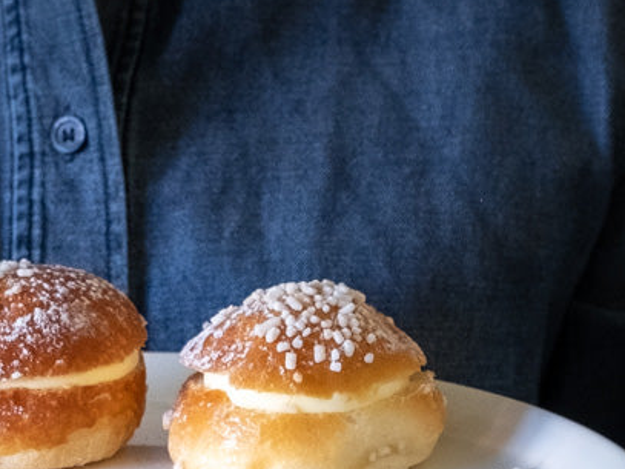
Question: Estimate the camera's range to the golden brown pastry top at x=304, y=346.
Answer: Roughly 0.634 metres from the viewpoint.

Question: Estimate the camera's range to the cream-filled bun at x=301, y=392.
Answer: Roughly 0.629 metres from the viewpoint.

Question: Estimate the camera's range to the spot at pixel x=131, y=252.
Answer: Roughly 0.737 metres from the viewpoint.

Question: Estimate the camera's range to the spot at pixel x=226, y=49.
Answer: Roughly 0.744 metres from the viewpoint.

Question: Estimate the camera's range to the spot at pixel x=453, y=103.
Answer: Roughly 0.743 metres from the viewpoint.

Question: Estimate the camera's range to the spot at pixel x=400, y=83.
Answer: Roughly 0.746 metres from the viewpoint.

